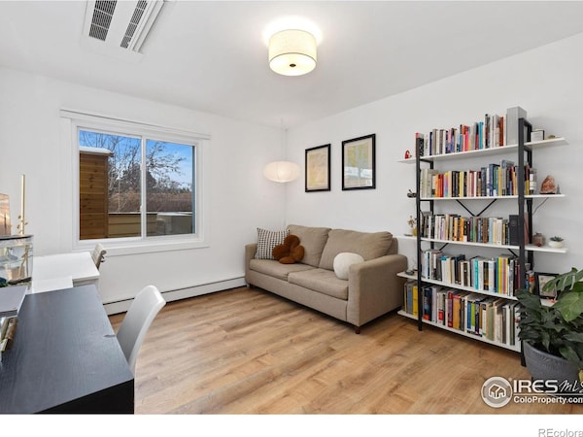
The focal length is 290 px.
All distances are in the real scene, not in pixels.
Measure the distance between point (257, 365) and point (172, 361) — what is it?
0.66 meters

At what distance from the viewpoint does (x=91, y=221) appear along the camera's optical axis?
3.23m

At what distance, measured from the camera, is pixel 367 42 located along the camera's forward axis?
223cm

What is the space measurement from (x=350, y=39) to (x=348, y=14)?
0.28 m

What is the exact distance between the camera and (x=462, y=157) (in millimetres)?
2756

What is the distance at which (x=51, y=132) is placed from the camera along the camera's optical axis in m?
2.84

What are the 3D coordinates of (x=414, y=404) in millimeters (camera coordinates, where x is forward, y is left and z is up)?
(1728, -727, -1101)

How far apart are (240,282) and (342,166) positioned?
2170 mm

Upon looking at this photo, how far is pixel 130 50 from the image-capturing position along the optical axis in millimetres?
2339

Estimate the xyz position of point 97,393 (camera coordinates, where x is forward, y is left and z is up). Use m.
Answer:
(0.72, 0.48, -0.44)

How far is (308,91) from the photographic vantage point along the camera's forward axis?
3.18 m

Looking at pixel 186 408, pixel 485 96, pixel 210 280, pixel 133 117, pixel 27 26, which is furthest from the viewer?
pixel 210 280

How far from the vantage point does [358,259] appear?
3.02m

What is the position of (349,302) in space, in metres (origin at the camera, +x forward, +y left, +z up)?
(2.72, -0.54, -0.78)

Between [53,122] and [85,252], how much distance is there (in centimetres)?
132

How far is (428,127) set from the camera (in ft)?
9.91

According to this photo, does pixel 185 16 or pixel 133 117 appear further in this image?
pixel 133 117

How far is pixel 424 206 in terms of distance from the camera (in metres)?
3.06

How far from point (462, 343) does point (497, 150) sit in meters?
1.64

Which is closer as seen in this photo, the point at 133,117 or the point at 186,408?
the point at 186,408

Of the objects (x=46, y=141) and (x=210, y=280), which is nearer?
(x=46, y=141)

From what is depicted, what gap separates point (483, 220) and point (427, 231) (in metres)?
0.48

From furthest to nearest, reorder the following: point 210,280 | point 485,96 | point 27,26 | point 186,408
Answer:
point 210,280, point 485,96, point 27,26, point 186,408
